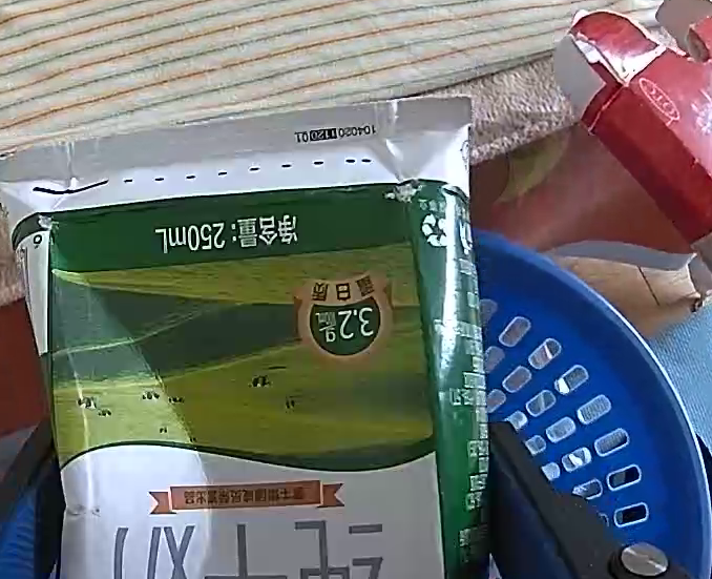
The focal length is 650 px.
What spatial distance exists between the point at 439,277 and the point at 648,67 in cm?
7.6

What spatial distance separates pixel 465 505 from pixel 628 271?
1.816ft

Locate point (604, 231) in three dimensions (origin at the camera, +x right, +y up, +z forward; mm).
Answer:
(167, 37, 411)

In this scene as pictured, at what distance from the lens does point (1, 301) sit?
0.571 ft

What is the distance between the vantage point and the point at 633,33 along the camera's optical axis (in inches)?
5.31

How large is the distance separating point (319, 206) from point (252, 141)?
0.020 m

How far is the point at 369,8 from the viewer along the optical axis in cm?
23.3

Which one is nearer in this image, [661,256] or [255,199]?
[255,199]

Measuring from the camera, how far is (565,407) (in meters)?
0.299

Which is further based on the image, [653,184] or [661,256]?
[661,256]

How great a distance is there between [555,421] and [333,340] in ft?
0.794

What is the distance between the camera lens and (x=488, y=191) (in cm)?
27.0

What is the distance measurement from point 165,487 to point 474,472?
4.8 cm

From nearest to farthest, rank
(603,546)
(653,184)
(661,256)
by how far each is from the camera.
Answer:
(603,546) → (653,184) → (661,256)

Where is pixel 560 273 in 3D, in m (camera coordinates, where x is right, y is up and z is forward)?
(0.085, 0.006, 0.259)

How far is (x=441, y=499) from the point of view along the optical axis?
9.5cm

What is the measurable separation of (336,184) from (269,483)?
2.01 inches

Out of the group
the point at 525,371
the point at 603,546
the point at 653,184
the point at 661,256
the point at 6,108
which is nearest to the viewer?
the point at 603,546

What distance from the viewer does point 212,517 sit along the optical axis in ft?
0.308

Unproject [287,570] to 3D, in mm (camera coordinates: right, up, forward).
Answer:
(-10, -43, 93)

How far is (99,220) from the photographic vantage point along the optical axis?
104 millimetres

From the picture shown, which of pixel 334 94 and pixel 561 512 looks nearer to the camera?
pixel 561 512

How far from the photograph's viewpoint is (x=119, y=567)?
0.087m
